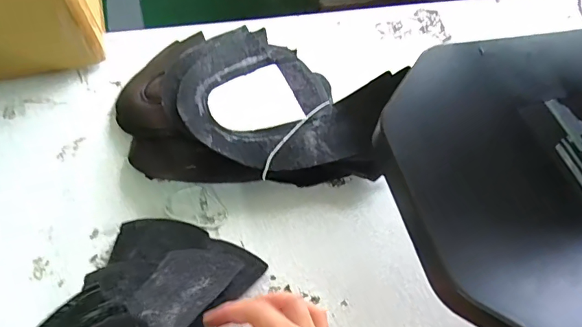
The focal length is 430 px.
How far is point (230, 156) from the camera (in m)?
0.433
